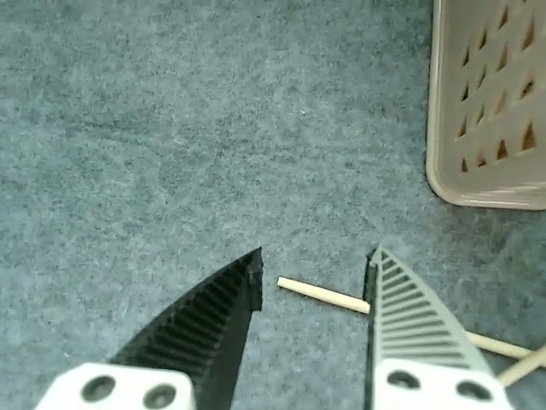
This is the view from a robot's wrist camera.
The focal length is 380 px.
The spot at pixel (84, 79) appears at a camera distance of 21.1 centimeters.
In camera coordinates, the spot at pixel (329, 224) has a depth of 19.9 centimeters.
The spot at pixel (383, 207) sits 19.9 centimeters from the camera.
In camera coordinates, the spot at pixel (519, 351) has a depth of 18.7 centimeters.
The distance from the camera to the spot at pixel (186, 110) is 20.7 centimeters.
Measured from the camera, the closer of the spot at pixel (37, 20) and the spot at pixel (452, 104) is the spot at pixel (452, 104).
